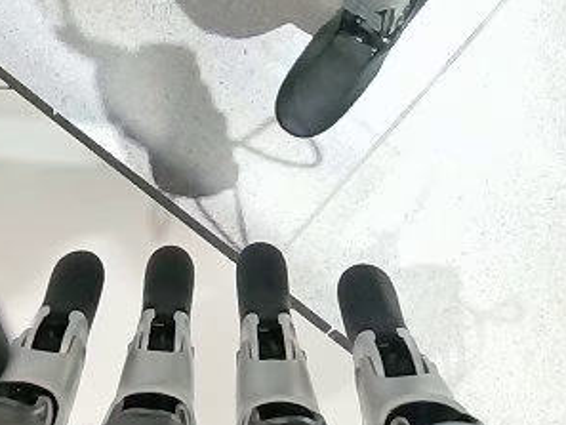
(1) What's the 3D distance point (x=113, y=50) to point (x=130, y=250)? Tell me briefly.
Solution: Roughly 0.244 m in a straight line.
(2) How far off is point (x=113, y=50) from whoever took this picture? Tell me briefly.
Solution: I'd estimate 0.563 m.
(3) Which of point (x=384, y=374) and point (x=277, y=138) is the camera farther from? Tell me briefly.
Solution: My answer is point (x=277, y=138).
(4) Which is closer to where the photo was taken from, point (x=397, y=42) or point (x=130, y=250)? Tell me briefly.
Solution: I'd say point (x=130, y=250).
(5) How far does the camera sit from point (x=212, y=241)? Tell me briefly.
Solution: About 0.590 m.
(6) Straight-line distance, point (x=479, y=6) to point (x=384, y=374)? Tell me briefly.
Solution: About 0.555 m.
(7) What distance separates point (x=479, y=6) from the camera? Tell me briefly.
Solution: I'd say 0.590 m.
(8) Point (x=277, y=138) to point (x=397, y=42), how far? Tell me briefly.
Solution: 0.139 m
